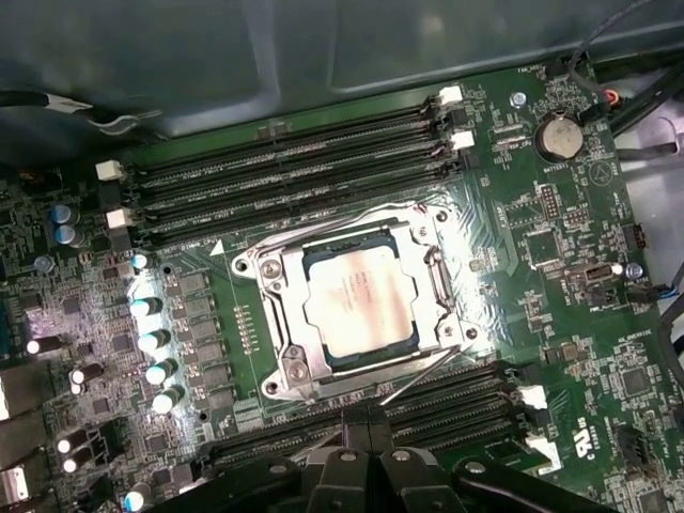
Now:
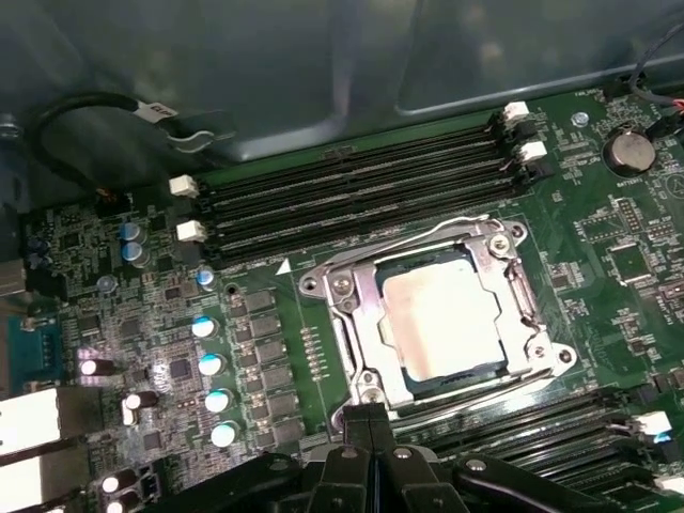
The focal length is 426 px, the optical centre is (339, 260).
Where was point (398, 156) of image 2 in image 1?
[331, 137]
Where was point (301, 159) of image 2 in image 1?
[235, 136]
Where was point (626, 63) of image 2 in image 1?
[572, 40]
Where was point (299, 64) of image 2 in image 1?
[218, 57]
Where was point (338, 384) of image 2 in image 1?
[267, 357]
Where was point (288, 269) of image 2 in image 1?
[221, 250]
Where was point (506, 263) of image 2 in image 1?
[426, 249]
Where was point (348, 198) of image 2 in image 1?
[281, 180]
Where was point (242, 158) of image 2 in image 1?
[173, 134]
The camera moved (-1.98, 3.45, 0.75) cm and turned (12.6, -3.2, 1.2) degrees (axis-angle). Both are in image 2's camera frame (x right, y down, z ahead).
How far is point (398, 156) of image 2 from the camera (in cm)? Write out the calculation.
Match in image 1: (331, 137)
Lens distortion: small
Corrected for the turn = (331, 137) rotated by (-12.6, 3.2, -1.2) degrees = (353, 234)
Disparity in y = 234 - 156 = 78 px
Pixels from centre = 234 - 260 = -26 px
Depth = (focal length * move down - pixels from centre * move ahead) / disparity = (426 * 3.45 - (-26) * 0.75) / 78 = (1469.7 - (-19.5)) / 78 = 1489.2 / 78 = 19.1 cm
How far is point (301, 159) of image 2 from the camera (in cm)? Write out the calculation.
Match in image 1: (235, 136)
Lens distortion: small
Corrected for the turn = (235, 136) rotated by (-12.6, 3.2, -1.2) degrees = (262, 236)
Disparity in y = 236 - 159 = 77 px
Pixels from centre = 236 - 260 = -24 px
Depth = (focal length * move down - pixels from centre * move ahead) / disparity = (426 * 3.45 - (-24) * 0.75) / 77 = (1469.7 - (-18)) / 77 = 1487.7 / 77 = 19.3 cm
